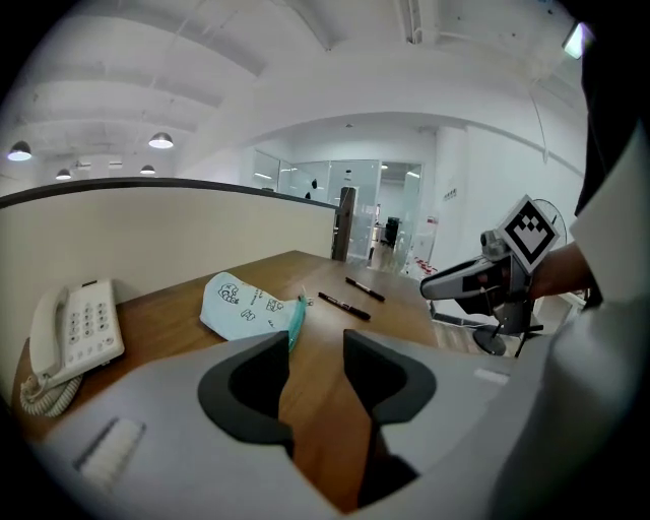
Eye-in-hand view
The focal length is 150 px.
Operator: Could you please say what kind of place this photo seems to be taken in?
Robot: An office with glass partitions
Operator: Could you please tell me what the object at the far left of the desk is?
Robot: A white corded telephone
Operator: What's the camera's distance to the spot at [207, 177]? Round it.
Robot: around 284cm
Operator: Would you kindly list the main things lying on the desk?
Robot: Telephone, light blue pouch, two dark pens
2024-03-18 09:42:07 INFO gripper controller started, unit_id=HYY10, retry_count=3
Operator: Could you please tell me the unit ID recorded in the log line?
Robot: HYY10
